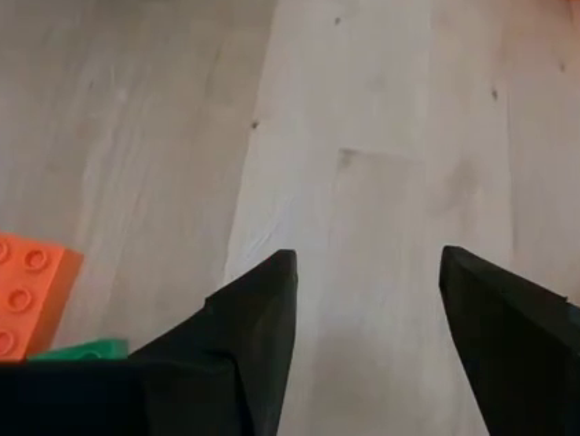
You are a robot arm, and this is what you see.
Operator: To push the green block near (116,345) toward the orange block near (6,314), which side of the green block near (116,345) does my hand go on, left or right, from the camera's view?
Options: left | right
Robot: right
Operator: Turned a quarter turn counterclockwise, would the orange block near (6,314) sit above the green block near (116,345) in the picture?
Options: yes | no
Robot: no
